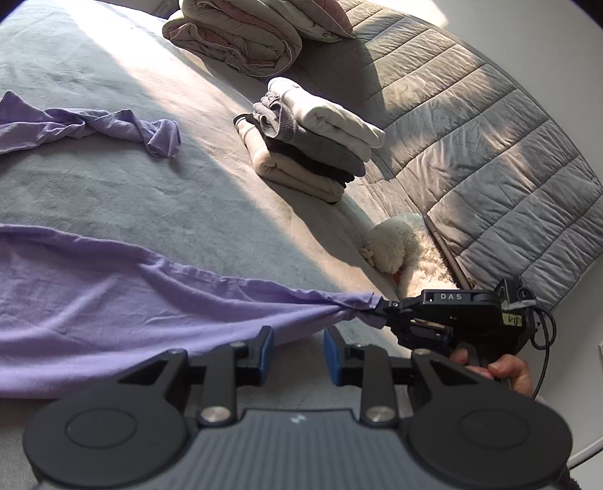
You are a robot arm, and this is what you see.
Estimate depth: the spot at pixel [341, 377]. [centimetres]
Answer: 9.9
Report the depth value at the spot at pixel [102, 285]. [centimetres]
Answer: 15.7
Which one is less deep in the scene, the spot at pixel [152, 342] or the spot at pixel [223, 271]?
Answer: spot at pixel [152, 342]
